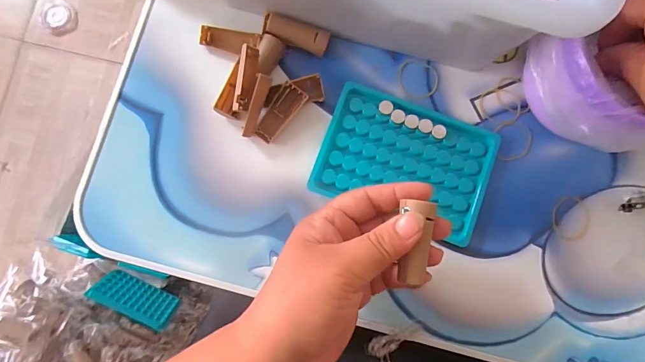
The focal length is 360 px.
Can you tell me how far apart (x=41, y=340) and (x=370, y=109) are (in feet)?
1.784

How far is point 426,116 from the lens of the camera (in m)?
0.292

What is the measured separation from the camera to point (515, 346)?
27.4 cm

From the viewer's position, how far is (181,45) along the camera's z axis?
30.7cm

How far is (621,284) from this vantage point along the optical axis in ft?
0.920

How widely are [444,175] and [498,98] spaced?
8.3 centimetres

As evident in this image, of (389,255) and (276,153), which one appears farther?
(276,153)

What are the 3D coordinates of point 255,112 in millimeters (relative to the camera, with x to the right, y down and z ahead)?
(-51, -52, 281)

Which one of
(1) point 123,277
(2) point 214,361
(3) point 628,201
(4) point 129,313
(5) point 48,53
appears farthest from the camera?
(5) point 48,53

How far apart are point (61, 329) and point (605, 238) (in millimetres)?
654

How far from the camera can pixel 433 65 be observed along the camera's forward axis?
0.998ft

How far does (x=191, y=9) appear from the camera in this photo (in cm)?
31.5

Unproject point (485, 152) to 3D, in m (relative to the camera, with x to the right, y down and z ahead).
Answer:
(0.130, -0.023, 0.289)

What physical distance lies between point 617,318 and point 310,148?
274 millimetres

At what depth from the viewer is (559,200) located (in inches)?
11.29

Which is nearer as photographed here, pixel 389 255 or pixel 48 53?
pixel 389 255

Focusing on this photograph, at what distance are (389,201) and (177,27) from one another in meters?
0.230

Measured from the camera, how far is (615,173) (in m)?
0.291

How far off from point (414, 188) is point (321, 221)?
2.52 inches

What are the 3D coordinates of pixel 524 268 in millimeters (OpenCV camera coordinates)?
(159, 69, 283)

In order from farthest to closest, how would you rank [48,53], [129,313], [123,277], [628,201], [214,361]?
[48,53], [123,277], [129,313], [628,201], [214,361]

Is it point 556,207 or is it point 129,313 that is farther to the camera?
point 129,313

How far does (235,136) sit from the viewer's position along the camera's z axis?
0.298m
